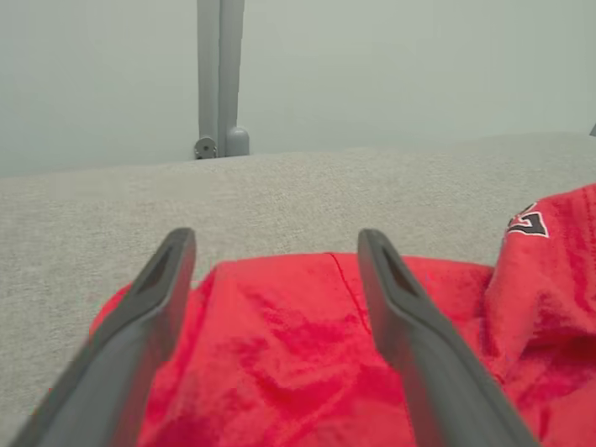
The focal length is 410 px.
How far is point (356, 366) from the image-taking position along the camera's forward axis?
182 mm

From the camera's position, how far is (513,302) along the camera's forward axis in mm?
177

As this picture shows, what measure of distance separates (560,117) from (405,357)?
1.121 metres

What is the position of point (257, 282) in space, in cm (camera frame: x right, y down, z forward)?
(-1.8, 2.6, 18.4)

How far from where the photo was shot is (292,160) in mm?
389

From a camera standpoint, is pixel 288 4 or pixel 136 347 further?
pixel 288 4

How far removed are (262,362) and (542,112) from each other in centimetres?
102.4

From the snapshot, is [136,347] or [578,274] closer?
[136,347]

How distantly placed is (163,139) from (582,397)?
23.59 inches

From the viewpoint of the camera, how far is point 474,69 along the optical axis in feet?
2.646

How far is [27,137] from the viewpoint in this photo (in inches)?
21.58

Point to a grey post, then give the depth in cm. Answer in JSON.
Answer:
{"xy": [221, 41], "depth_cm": 59.4}

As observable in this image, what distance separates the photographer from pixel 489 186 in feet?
1.250

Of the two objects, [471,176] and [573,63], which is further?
[573,63]

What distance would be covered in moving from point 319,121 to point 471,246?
49.7cm

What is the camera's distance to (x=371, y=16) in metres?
0.662

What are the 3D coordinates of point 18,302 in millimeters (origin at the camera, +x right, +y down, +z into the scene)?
(-146, 42, 203)

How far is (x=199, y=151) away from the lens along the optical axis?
0.668m

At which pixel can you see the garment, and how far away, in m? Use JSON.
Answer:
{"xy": [298, 386], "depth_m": 0.162}
